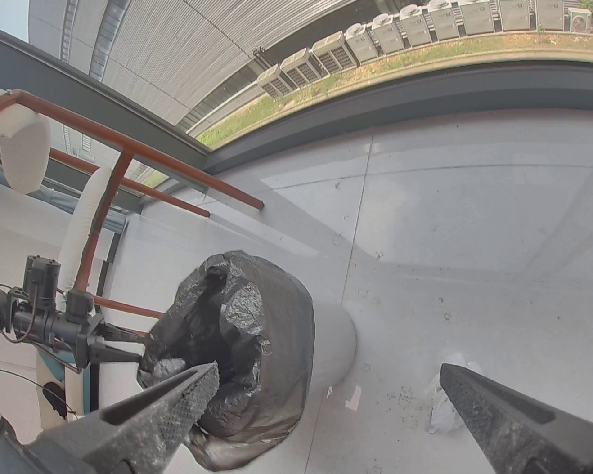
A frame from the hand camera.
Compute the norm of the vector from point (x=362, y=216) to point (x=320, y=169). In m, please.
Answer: 0.19 m
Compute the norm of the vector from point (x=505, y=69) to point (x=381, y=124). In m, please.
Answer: 0.29 m
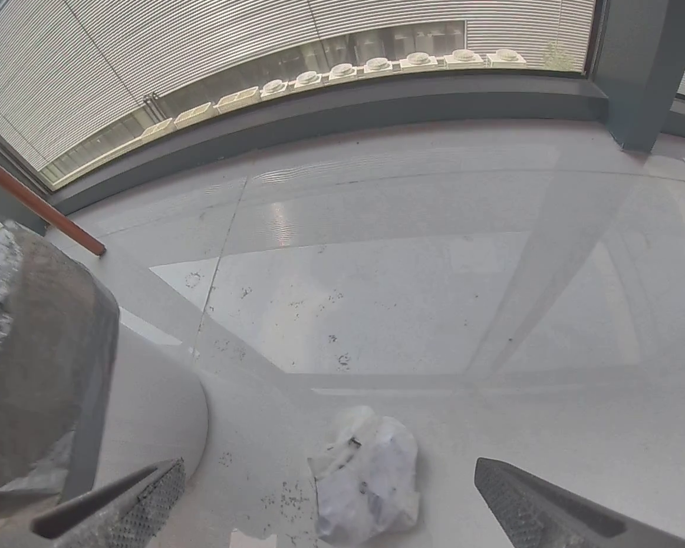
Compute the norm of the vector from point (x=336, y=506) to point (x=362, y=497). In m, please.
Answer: 0.02 m
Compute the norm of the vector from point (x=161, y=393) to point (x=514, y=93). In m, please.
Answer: 0.57 m
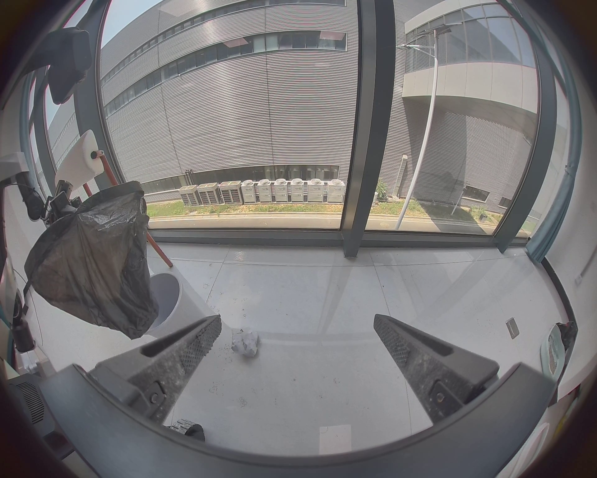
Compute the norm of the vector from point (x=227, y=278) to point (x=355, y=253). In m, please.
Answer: 0.45 m
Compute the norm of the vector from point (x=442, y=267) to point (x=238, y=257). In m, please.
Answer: 0.80 m
